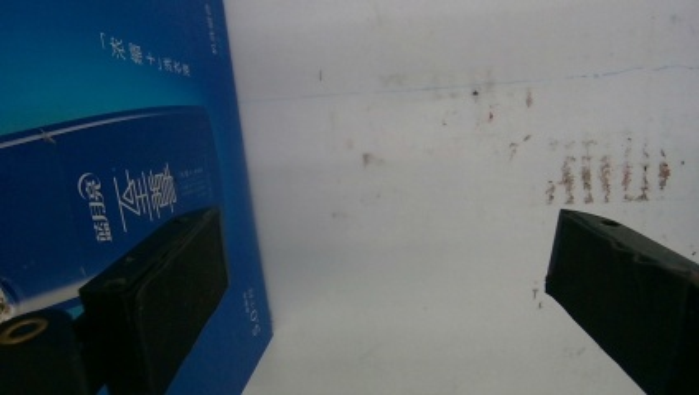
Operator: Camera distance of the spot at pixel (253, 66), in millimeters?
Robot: Roughly 222 millimeters.
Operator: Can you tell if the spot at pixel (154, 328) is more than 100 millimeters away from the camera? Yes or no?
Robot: No.
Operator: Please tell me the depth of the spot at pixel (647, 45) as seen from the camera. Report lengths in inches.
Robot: Roughly 8.0 inches.
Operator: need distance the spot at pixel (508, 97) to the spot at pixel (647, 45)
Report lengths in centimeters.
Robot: Roughly 8.0 centimeters.
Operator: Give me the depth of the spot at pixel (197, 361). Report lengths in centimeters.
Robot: Roughly 15.5 centimeters.
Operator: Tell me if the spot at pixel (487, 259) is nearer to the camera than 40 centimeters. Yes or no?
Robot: Yes.
